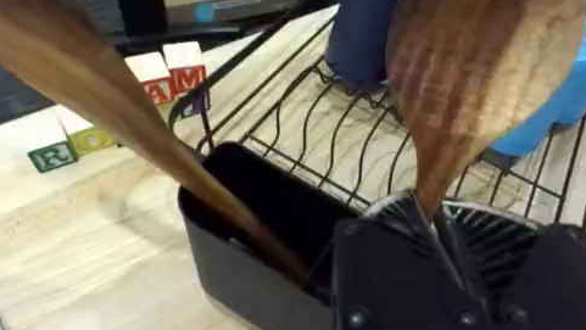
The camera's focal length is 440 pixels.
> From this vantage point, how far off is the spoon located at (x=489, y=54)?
Roughly 17.0 cm.
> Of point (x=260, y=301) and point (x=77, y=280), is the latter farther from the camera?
Yes.
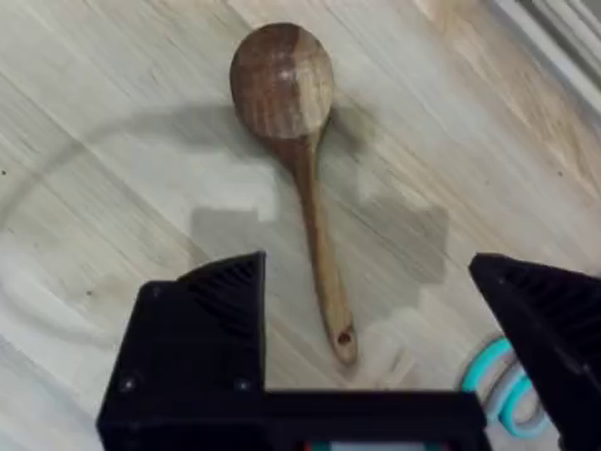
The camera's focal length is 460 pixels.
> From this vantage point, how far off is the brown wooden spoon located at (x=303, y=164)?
Roughly 31.6 cm.
